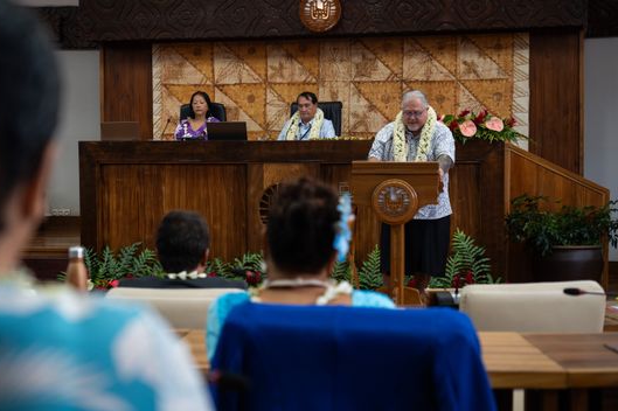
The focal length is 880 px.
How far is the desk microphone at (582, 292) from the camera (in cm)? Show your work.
Edge pixels: (563, 292), (604, 292)
Actual size parallel to the image plane ≈ 11.1 cm
Size in pixels = 604 − 563 = 41 px
Depth = focal length × actual size / size in pixels = 880 × 11.1 / 41 = 238.2 cm
